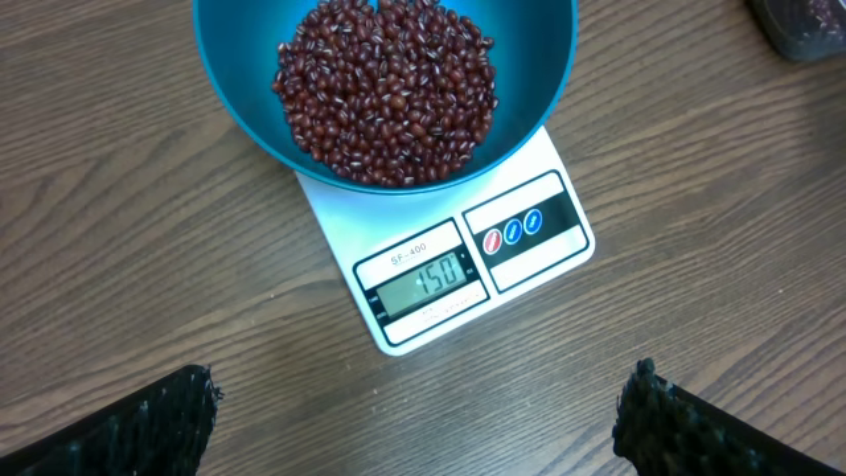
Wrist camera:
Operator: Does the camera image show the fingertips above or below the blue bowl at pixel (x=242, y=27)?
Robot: Below
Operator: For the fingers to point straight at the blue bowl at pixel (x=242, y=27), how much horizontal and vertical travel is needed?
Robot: Left 9.0 centimetres / up 7.4 centimetres
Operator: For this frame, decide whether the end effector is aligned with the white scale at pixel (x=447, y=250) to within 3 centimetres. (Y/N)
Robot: N
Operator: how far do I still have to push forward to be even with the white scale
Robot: 16.0 centimetres
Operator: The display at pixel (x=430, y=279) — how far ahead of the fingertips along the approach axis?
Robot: 15.3 centimetres
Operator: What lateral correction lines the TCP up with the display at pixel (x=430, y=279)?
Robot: Right 0.4 centimetres
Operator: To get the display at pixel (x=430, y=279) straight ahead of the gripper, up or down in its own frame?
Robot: Down
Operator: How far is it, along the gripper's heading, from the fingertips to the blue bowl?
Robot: 16.4 centimetres
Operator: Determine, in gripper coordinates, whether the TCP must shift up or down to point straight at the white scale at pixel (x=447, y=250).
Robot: Down
